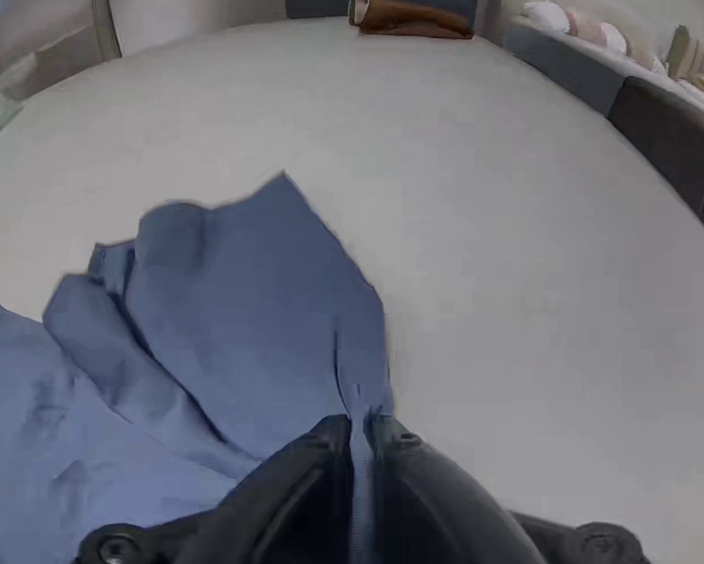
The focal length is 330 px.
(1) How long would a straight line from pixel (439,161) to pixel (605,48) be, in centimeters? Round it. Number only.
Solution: 260
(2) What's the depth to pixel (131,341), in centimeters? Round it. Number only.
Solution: 13
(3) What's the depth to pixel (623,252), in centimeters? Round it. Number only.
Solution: 20
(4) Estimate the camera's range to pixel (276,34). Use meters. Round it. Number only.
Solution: 0.62
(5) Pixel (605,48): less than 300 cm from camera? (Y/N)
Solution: Y
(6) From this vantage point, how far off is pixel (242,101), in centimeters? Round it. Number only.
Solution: 34
